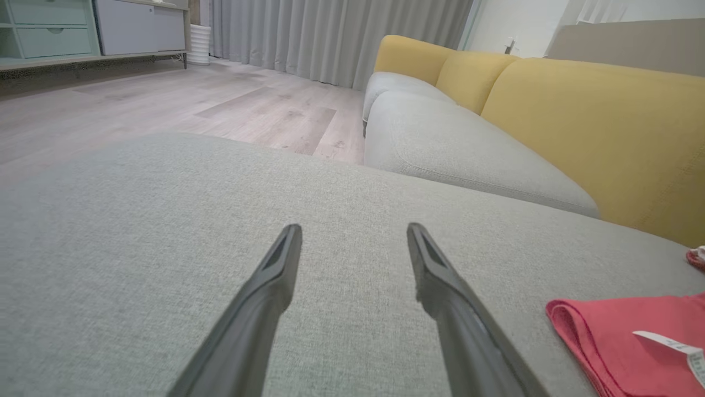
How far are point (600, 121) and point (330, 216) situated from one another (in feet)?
3.051

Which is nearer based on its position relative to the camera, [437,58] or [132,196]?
[132,196]

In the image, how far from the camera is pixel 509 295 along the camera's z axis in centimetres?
22.5

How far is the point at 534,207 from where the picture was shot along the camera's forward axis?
1.427 feet

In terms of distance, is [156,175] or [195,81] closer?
[156,175]

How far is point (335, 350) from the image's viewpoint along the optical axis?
16.1 centimetres

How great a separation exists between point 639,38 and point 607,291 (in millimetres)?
1368

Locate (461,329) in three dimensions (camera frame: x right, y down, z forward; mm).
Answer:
(27, 32, 65)

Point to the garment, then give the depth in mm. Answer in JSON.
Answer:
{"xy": [635, 341], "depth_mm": 178}

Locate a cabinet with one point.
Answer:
(48, 32)

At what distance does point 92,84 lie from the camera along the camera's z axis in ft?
5.378

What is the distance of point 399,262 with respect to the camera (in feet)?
0.772

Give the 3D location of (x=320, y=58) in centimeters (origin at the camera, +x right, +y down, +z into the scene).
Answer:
(-40.1, -173.6, 342.0)

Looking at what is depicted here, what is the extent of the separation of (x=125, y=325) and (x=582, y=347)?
0.982 feet

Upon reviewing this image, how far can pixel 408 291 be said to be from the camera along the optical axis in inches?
8.26

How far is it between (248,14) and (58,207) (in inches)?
151.52

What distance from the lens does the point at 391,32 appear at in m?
3.267

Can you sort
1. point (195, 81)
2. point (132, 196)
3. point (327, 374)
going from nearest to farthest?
1. point (327, 374)
2. point (132, 196)
3. point (195, 81)

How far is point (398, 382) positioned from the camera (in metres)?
0.153
